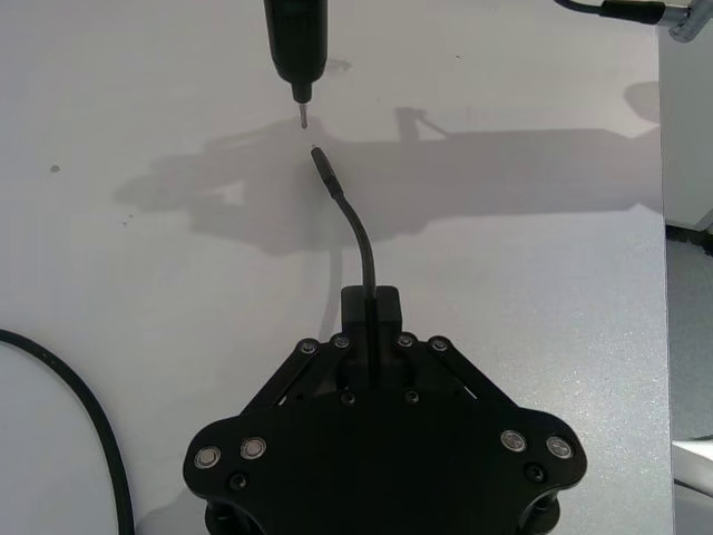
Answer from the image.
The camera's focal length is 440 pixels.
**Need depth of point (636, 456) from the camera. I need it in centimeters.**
15.9 centimeters

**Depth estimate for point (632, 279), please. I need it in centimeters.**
20.4 centimeters

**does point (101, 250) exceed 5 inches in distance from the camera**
yes

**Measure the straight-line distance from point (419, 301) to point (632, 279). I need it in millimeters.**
103 millimeters

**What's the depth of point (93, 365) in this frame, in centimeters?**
16.2 centimeters

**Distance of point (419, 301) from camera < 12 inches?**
yes

